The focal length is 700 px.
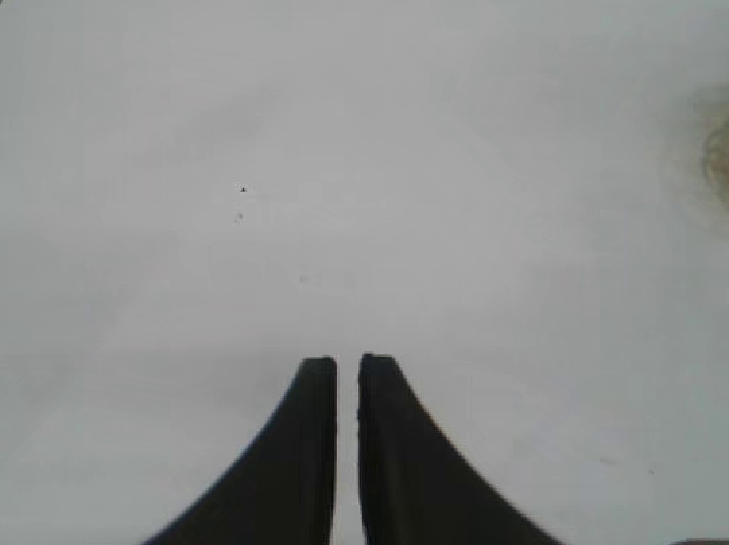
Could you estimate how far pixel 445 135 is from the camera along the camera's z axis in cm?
42.5

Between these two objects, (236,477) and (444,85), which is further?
(444,85)

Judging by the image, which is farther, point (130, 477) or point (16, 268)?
point (16, 268)

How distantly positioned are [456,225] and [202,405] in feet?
0.55

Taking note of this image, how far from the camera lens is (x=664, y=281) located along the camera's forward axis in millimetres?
374

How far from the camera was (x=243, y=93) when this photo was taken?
1.446 feet

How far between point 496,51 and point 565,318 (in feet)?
0.66

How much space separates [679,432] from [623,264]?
3.63 inches

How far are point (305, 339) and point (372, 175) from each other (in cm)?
11.2

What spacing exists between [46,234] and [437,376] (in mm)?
226

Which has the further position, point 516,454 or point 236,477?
point 516,454

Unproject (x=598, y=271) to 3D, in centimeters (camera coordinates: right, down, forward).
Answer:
(12.5, -0.1, 37.7)

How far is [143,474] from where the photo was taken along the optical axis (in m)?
0.32

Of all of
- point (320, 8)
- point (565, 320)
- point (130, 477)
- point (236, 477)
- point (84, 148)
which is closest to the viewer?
point (236, 477)

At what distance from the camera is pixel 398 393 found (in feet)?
0.35

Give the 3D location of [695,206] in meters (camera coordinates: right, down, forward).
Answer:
(0.188, -0.038, 0.400)

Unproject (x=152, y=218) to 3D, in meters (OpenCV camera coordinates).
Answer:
(-0.119, -0.030, 0.389)

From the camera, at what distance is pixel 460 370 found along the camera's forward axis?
0.34 metres

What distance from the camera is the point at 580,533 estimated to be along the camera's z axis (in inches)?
12.12

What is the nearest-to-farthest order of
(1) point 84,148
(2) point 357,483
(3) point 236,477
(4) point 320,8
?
(3) point 236,477 → (2) point 357,483 → (1) point 84,148 → (4) point 320,8

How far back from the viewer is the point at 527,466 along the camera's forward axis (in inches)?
12.69

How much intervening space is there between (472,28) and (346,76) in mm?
97

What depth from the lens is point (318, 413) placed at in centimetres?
9.8
